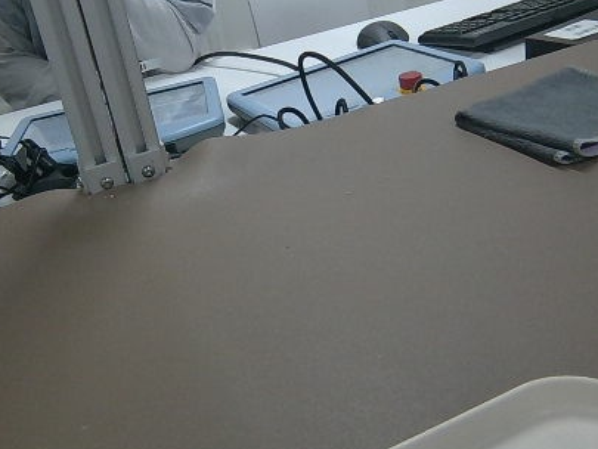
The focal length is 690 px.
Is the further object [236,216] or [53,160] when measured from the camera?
[53,160]

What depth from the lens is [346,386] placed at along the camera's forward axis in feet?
1.027

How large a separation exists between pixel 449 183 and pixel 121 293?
22.5cm

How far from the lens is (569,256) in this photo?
14.74 inches

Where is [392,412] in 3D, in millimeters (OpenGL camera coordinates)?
(39, -79, -295)

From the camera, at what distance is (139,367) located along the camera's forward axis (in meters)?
0.345

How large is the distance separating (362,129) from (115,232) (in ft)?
0.729

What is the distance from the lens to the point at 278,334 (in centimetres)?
35.2

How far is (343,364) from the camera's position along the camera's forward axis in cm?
32.6

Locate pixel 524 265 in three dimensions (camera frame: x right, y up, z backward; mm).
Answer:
(121, -22, -372)

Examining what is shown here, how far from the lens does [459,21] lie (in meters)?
1.124

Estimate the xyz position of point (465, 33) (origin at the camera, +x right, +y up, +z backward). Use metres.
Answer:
(0.253, 0.290, -1.033)

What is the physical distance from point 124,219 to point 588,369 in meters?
0.319

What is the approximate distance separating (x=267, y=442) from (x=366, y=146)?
297 millimetres

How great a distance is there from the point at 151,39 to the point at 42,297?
2.615 ft

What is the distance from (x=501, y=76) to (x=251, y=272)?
35.4 cm

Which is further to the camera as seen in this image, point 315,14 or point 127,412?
point 315,14

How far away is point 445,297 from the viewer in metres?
0.358

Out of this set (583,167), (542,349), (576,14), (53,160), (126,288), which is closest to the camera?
(542,349)

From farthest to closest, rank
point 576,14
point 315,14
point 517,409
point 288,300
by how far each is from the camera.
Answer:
point 315,14 → point 576,14 → point 288,300 → point 517,409

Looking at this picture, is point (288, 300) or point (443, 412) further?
point (288, 300)

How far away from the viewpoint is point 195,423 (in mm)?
307

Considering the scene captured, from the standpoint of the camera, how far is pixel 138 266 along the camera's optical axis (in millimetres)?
429
